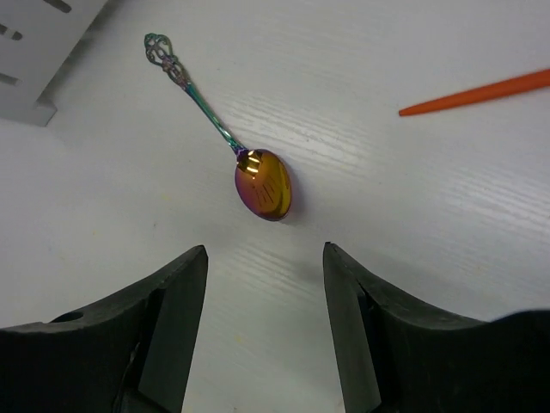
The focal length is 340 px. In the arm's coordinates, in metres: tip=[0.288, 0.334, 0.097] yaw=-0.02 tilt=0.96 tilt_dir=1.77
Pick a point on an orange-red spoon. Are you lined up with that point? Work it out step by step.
Orange-red spoon: pixel (524, 83)
Where the gripper would land if lowered straight down: (300, 244)
Error right in the picture ≈ 0.120 m
Error up in the picture ≈ 0.082 m
Picture right, in the arm's axes = (cos(yaw), sin(yaw)) = (cos(-0.02), sin(-0.02)) = (1.000, -0.020)
Picture up, in the arm's axes = (-sin(yaw), cos(yaw)) = (0.020, 1.000)
Move = error right × picture right + error up × picture up = 0.120 × (1.000, -0.020) + 0.082 × (0.020, 1.000) = (0.122, 0.080) m
Target = tip + move = (0.288, 0.334) + (0.122, 0.080) = (0.410, 0.414) m
Distance to move = √(0.122² + 0.080²) = 0.146 m
Lined up (within 0.02 m)? 0.146 ≥ 0.02, so no
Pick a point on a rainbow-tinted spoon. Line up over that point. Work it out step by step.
Rainbow-tinted spoon: pixel (262, 181)
Where the gripper would land if lowered straight down: (300, 244)
Error right in the picture ≈ -0.017 m
Error up in the picture ≈ 0.039 m
Picture right, in the arm's axes = (cos(yaw), sin(yaw)) = (cos(-0.02), sin(-0.02)) = (1.000, -0.020)
Picture up, in the arm's axes = (-sin(yaw), cos(yaw)) = (0.020, 1.000)
Move = error right × picture right + error up × picture up = -0.017 × (1.000, -0.020) + 0.039 × (0.020, 1.000) = (-0.016, 0.039) m
Target = tip + move = (0.288, 0.334) + (-0.016, 0.039) = (0.272, 0.373) m
Distance to move = √((-0.016)² + 0.039²) = 0.042 m
Already lined up (within 0.02 m)? 0.042 ≥ 0.02, so no
